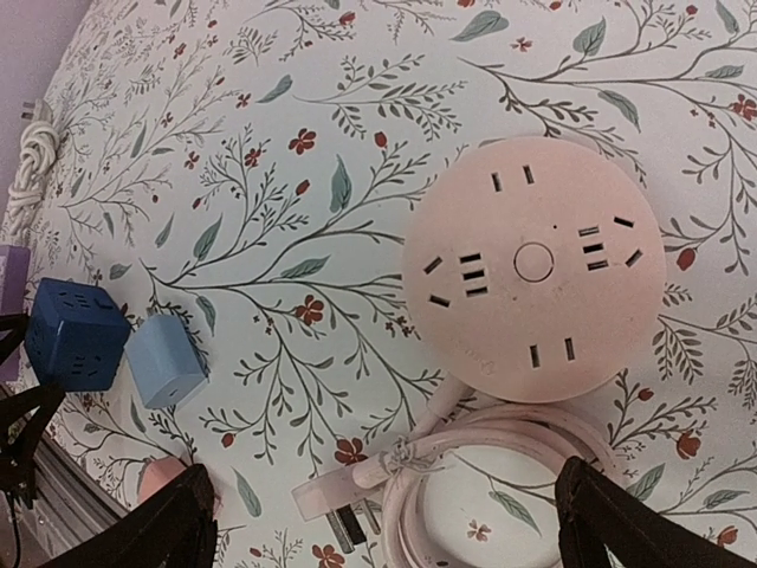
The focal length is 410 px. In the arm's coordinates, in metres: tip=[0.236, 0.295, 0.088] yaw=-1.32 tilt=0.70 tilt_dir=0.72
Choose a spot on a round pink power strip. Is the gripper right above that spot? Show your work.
Round pink power strip: pixel (535, 259)
Going straight down, the gripper lands at: (436, 445)
Error right in the picture ≈ 0.041 m
Error up in the picture ≈ 0.067 m
Picture right, in the arm's axes = (cos(yaw), sin(yaw)) = (cos(-1.32), sin(-1.32)) = (0.248, -0.969)
Picture up, in the arm's axes = (-sin(yaw), cos(yaw)) = (0.969, 0.248)
Move = error right × picture right + error up × picture up = 0.041 × (0.248, -0.969) + 0.067 × (0.969, 0.248) = (0.075, -0.023) m
Goal = tip + move = (0.236, 0.295) + (0.075, -0.023) = (0.311, 0.272) m
Distance to move = √(0.075² + (-0.023)²) = 0.078 m
Lined up (within 0.02 m)? 0.078 ≥ 0.02, so no
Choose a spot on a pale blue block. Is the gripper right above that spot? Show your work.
Pale blue block: pixel (167, 369)
Going straight down, the gripper lands at: (436, 445)
Error right in the picture ≈ -0.145 m
Error up in the picture ≈ 0.027 m
Picture right, in the arm's axes = (cos(yaw), sin(yaw)) = (cos(-1.32), sin(-1.32)) = (0.248, -0.969)
Picture up, in the arm's axes = (-sin(yaw), cos(yaw)) = (0.969, 0.248)
Move = error right × picture right + error up × picture up = -0.145 × (0.248, -0.969) + 0.027 × (0.969, 0.248) = (-0.010, 0.147) m
Goal = tip + move = (0.236, 0.295) + (-0.010, 0.147) = (0.226, 0.442) m
Distance to move = √((-0.010)² + 0.147²) = 0.147 m
Lined up (within 0.02 m)? 0.147 ≥ 0.02, so no
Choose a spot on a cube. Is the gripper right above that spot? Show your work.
Cube: pixel (77, 334)
Going straight down, the gripper lands at: (436, 445)
Error right in the picture ≈ -0.221 m
Error up in the picture ≈ 0.045 m
Picture right, in the arm's axes = (cos(yaw), sin(yaw)) = (cos(-1.32), sin(-1.32)) = (0.248, -0.969)
Picture up, in the arm's axes = (-sin(yaw), cos(yaw)) = (0.969, 0.248)
Move = error right × picture right + error up × picture up = -0.221 × (0.248, -0.969) + 0.045 × (0.969, 0.248) = (-0.011, 0.225) m
Goal = tip + move = (0.236, 0.295) + (-0.011, 0.225) = (0.225, 0.520) m
Distance to move = √((-0.011)² + 0.225²) = 0.225 m
Lined up (within 0.02 m)? 0.225 ≥ 0.02, so no
